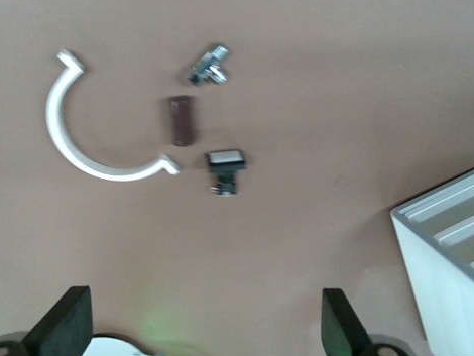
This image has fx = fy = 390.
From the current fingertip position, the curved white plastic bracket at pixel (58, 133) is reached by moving 201 mm left, 70 mm up and 319 mm forward.
